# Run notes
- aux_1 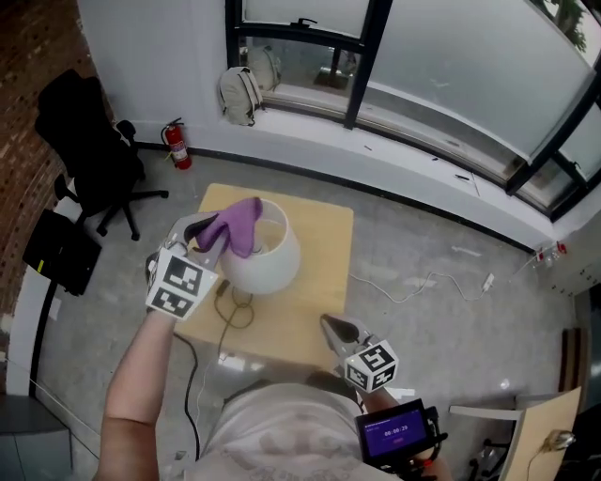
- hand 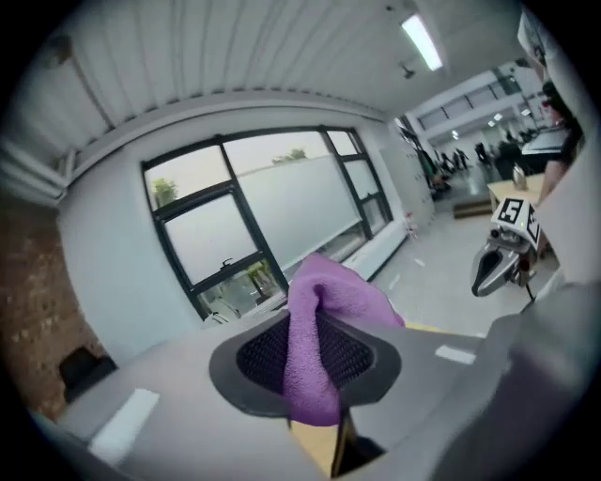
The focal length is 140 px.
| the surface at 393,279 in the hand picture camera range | 1.64 meters |
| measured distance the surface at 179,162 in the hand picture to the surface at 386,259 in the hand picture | 3.10 meters |
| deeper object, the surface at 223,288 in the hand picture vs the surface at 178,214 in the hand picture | The surface at 223,288 in the hand picture |
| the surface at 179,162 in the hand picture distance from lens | 1.19 meters |
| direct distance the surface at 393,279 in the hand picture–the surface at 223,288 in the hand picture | 2.09 meters |
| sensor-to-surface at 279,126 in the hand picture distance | 1.68 meters |
